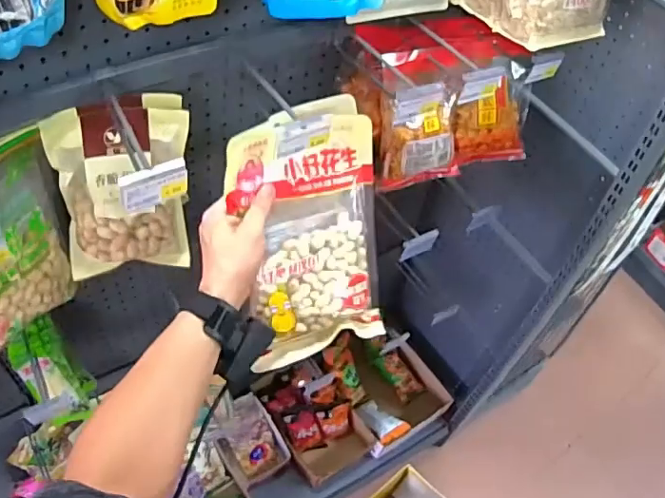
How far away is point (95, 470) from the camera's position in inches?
16.62

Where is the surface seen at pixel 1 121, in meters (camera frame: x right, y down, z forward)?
(-0.365, -0.130, 0.554)

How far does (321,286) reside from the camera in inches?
23.96

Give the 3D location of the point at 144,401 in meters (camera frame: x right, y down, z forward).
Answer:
(-0.157, 0.127, 0.457)

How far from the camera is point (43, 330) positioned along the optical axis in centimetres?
72.6

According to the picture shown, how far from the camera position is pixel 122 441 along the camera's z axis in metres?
0.437

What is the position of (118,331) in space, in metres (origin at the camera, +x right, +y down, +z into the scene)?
(-0.362, 0.143, 0.934)

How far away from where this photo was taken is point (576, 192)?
38.43 inches

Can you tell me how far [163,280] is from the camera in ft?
2.973

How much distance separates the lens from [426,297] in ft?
4.851

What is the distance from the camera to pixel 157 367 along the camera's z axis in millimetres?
475

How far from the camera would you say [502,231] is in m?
1.164

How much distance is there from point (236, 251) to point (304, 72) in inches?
13.58
